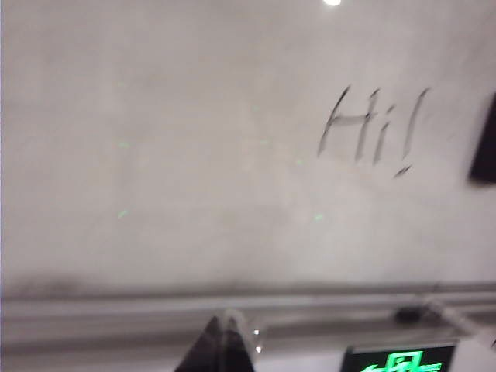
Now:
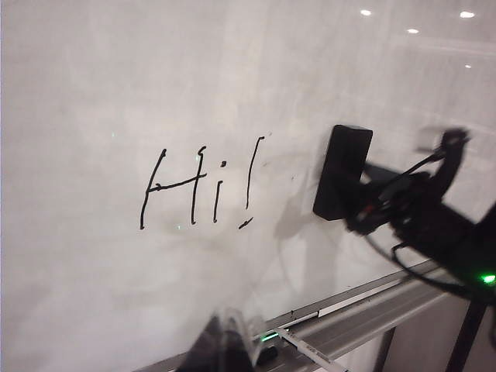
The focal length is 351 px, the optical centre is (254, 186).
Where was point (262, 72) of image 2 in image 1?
[432, 30]
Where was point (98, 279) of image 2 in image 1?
[283, 189]
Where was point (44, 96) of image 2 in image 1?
[276, 35]
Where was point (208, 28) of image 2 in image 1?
out of view
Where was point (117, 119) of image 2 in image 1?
[317, 58]
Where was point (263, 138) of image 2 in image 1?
[427, 91]
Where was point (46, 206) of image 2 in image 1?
[262, 119]
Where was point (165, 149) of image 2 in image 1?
[349, 86]
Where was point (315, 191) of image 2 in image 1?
[473, 152]
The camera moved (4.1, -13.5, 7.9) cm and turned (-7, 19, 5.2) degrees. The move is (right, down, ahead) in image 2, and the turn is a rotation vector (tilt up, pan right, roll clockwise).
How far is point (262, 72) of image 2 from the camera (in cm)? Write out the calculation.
Same point in image 1: (432, 30)
Lens distortion: small
Corrected for the turn = (432, 30) rotated by (7, -19, -5.2) degrees = (294, -16)
Shift in y = -16 - 72 = -88 px
Pixels from centre = -16 - 186 = -202 px
Depth = (focal length · move down - pixels from centre · move ahead) / shift = (351 · (-13.5) - (-202) · 7.9) / (-88) = (-4738.5 - (-1595.8)) / (-88) = -3142.7 / (-88) = 35.7 cm
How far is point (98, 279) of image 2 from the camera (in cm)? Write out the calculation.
Same point in image 1: (283, 189)
Lens distortion: small
Corrected for the turn = (283, 189) rotated by (7, -19, -5.2) degrees = (163, 148)
Shift in y = 148 - 279 = -131 px
Pixels from centre = 148 - 186 = -38 px
Depth = (focal length · move down - pixels from centre · move ahead) / shift = (351 · (-13.5) - (-38) · 7.9) / (-131) = (-4738.5 - (-300.2)) / (-131) = -4438.3 / (-131) = 33.9 cm
